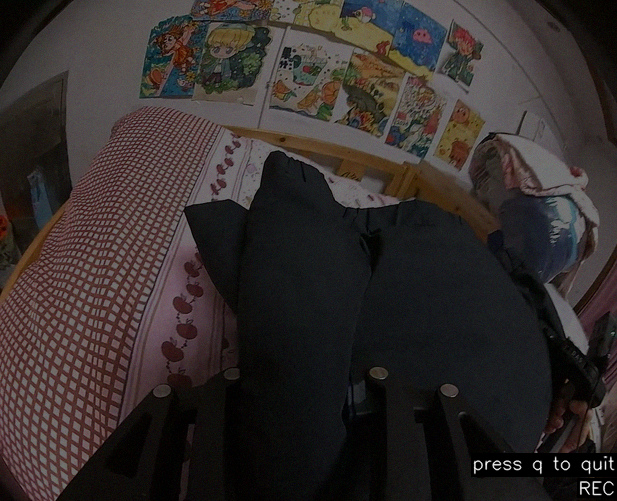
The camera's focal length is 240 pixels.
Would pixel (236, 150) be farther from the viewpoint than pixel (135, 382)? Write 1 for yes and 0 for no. 1
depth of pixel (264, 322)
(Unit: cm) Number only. 9
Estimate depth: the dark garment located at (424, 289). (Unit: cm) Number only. 15
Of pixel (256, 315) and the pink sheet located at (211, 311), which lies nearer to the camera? pixel (256, 315)
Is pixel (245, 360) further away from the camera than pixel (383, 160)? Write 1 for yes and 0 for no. 0
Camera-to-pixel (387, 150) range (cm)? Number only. 97
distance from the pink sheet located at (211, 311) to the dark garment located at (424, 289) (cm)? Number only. 18
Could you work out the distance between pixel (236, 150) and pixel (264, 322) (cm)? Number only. 38
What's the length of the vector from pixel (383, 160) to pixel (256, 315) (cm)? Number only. 107
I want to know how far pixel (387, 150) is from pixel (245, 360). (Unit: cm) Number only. 114
